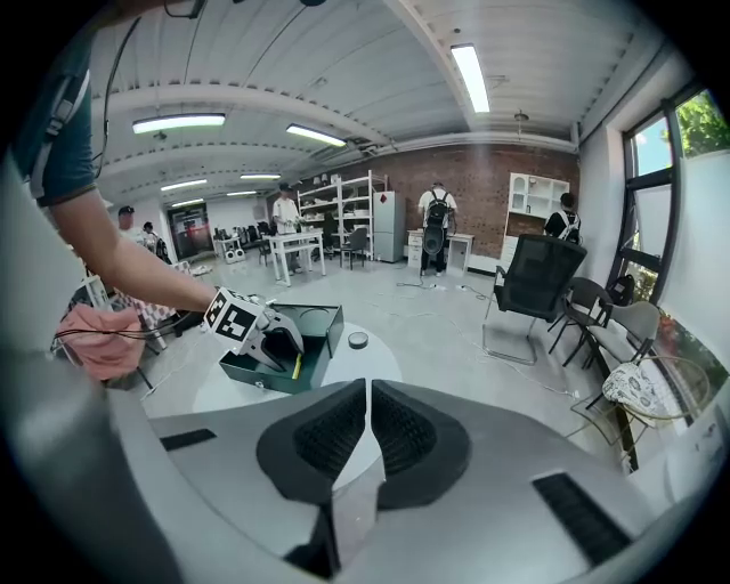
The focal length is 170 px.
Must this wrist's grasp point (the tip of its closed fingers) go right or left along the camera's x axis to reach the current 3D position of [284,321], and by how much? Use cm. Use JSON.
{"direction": "left", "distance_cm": 16.6}

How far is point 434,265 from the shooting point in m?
3.628

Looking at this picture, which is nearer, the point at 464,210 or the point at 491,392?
the point at 491,392

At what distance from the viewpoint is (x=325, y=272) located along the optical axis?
143.21 inches

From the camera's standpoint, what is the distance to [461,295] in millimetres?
2429

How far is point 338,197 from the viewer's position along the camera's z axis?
434.1 centimetres

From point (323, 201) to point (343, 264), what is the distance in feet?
7.561

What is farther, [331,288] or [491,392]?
[331,288]

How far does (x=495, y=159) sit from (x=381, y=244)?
3151 millimetres

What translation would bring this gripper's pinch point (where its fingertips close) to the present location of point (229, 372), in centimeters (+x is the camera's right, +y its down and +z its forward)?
(-33.0, 14.6, 23.2)

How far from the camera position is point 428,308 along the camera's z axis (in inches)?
83.88

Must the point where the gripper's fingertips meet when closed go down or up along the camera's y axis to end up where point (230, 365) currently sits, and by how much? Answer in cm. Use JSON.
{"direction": "down", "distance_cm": 11.9}

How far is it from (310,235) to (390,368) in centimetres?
304.1

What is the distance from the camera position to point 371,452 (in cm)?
22.6

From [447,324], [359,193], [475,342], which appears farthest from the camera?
[359,193]

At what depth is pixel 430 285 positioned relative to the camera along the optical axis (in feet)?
9.189

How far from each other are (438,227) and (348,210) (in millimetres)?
2931

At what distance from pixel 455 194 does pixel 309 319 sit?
4.114m

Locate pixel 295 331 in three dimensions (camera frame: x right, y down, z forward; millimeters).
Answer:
(-157, 88, 364)

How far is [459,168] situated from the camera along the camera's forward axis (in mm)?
2961

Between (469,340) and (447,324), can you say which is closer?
(469,340)

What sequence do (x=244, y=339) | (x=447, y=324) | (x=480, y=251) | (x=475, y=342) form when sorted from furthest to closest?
(x=480, y=251) > (x=447, y=324) > (x=475, y=342) > (x=244, y=339)

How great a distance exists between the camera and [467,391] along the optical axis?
1.032 metres

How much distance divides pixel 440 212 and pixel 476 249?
1398 mm

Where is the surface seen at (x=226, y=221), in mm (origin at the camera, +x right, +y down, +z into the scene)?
(-5403, -2710, 5319)

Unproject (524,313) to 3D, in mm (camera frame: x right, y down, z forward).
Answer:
(1255, 168, 1090)

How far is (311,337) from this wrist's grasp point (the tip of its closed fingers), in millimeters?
332
